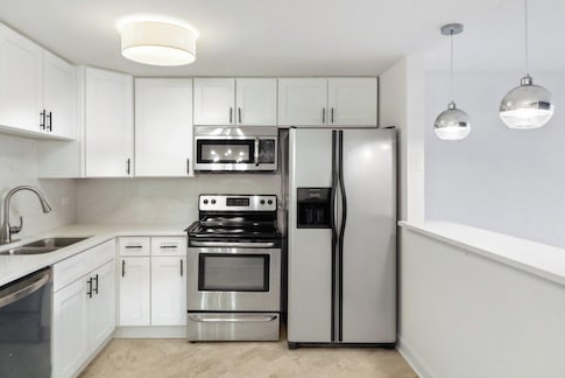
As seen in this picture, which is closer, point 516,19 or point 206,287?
point 516,19

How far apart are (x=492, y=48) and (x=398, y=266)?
6.28ft

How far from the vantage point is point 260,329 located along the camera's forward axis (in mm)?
2997

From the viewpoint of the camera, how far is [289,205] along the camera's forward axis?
2960 mm

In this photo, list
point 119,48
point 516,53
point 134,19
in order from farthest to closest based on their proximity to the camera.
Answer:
point 516,53 > point 119,48 > point 134,19

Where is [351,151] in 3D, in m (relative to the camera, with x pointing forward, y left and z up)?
(2.88, -0.55, 0.31)

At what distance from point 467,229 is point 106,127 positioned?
2.99 meters

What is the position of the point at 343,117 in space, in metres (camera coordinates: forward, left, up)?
(3.29, -0.56, 0.67)

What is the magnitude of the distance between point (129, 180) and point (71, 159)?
0.69m

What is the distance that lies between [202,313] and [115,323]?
76 cm

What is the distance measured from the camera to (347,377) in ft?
8.36

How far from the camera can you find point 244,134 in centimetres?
328

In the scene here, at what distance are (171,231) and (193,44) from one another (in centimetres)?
162

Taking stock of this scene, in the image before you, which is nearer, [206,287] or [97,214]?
[206,287]

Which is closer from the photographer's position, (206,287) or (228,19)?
(228,19)

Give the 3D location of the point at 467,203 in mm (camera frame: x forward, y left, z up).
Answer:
(3594, -1826, -139)

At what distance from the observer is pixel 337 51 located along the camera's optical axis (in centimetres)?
265

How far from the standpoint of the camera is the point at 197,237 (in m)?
2.96

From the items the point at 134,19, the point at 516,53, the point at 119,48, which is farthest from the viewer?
the point at 516,53

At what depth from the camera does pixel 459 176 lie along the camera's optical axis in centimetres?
358

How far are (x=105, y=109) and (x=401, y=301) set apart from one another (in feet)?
9.93

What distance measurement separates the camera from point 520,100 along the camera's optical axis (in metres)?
1.71

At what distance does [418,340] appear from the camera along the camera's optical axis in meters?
2.62
